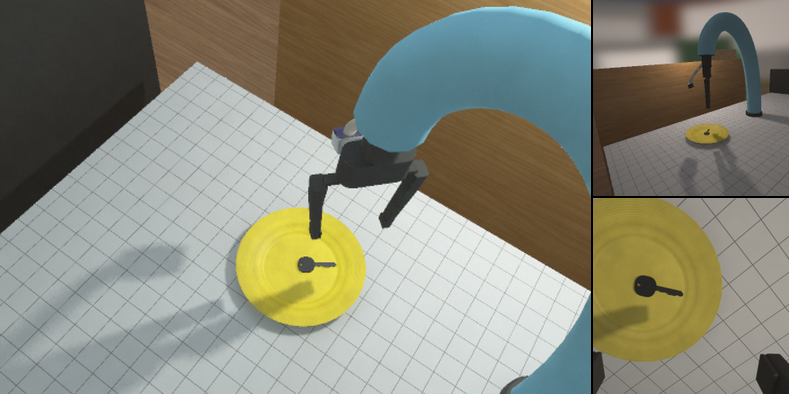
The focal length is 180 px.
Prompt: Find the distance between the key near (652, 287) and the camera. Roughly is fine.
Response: 20 centimeters

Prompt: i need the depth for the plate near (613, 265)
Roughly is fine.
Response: 20 centimeters

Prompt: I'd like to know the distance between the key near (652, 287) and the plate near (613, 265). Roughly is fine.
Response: 5 centimeters

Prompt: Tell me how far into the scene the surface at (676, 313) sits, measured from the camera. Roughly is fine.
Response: 22 centimeters

